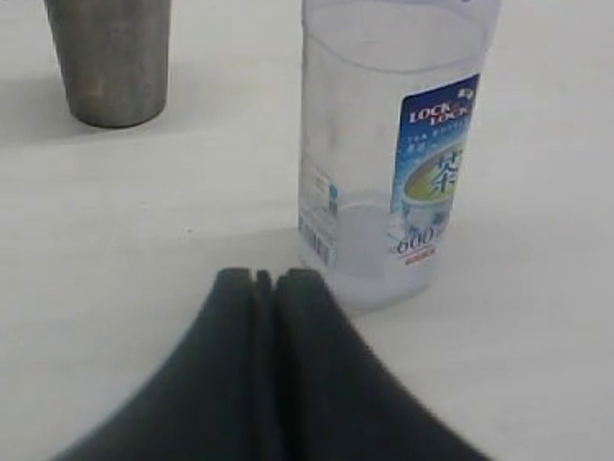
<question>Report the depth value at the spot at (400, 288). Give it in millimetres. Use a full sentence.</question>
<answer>The scene depth at the spot at (400, 288) is 372 mm.</answer>
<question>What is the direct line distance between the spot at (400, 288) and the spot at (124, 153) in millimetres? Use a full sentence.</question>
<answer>The segment joining the spot at (400, 288) and the spot at (124, 153) has a length of 190 mm.</answer>
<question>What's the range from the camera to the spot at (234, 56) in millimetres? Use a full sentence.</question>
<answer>The spot at (234, 56) appears at a camera distance of 567 mm.</answer>
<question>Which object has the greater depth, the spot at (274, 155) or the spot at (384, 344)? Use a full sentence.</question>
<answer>Given the spot at (274, 155) and the spot at (384, 344), the farther one from the lens is the spot at (274, 155).</answer>
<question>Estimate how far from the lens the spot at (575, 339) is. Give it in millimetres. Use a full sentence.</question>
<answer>The spot at (575, 339) has a depth from the camera of 371 mm.</answer>
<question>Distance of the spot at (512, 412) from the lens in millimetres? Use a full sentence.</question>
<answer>Along the camera's viewing axis, the spot at (512, 412) is 339 mm out.</answer>
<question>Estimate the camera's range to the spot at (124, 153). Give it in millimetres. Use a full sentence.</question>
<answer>From the viewpoint of this photo, the spot at (124, 153) is 467 mm away.</answer>
